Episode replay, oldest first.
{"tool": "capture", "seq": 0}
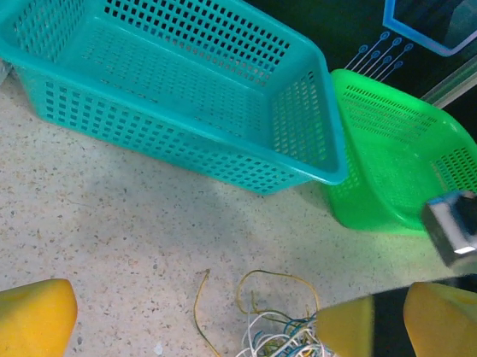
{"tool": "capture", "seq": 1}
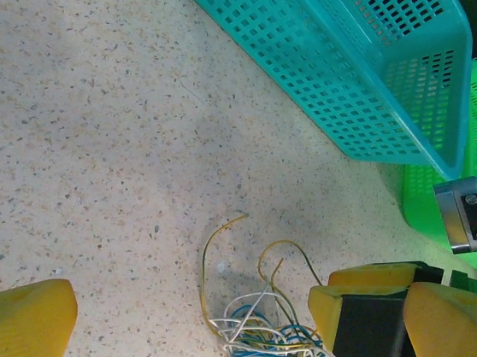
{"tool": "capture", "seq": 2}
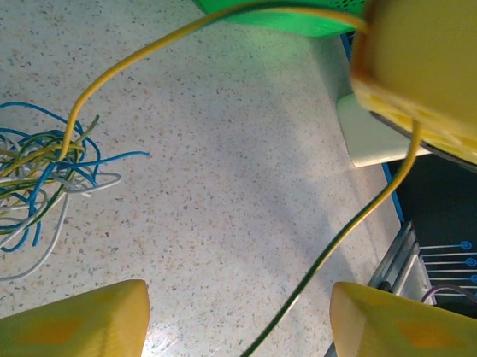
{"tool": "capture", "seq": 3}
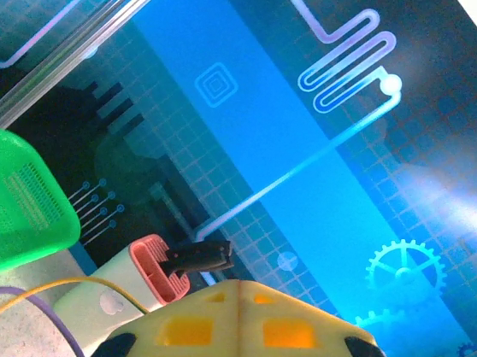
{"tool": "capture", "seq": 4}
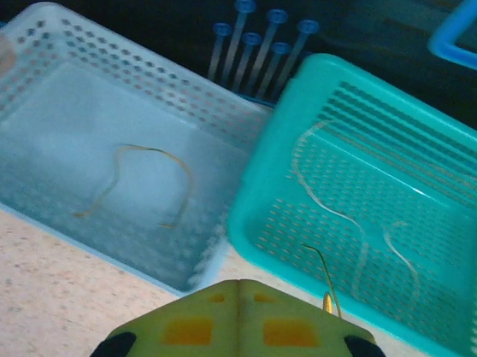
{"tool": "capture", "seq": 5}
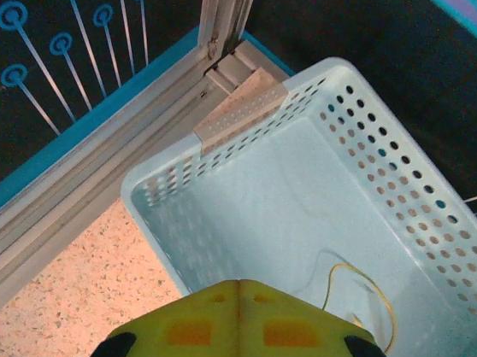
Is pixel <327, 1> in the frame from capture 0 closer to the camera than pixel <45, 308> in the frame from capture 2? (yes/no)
no

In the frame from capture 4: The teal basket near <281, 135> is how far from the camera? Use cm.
32.6

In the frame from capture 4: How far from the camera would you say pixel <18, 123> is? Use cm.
37.1

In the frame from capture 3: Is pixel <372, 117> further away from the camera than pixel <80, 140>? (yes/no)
no

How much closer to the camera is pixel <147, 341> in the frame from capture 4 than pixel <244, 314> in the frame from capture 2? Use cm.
24.2

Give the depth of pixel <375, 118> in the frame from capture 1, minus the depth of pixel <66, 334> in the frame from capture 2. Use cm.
23.7

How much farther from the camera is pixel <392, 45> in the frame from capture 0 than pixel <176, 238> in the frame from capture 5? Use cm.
36.4

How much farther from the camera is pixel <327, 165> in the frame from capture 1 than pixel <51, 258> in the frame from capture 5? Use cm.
11.0

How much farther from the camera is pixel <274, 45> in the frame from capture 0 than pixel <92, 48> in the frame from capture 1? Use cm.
24.9

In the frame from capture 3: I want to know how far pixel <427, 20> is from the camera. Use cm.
62.4

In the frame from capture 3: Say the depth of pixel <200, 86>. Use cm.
71.1

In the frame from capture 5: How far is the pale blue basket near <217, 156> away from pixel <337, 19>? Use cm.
16.5

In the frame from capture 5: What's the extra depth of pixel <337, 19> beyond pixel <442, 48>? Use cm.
4.3

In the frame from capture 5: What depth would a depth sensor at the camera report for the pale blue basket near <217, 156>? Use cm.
27.6

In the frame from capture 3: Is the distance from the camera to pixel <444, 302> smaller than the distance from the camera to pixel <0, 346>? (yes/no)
no

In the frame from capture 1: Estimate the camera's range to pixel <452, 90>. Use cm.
38.3

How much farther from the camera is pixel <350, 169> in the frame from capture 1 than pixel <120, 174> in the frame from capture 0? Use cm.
5.3

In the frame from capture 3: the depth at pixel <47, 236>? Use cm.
63.7

